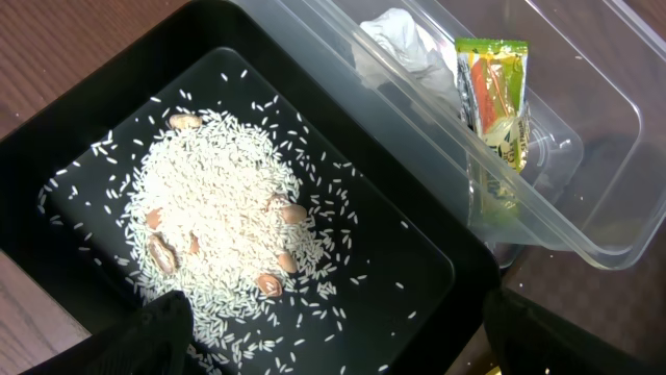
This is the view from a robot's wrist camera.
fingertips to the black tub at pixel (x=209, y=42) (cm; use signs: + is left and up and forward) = (8.9, 6.1, 18.9)
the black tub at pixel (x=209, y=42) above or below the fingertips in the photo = above
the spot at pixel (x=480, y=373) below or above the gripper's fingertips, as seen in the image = below
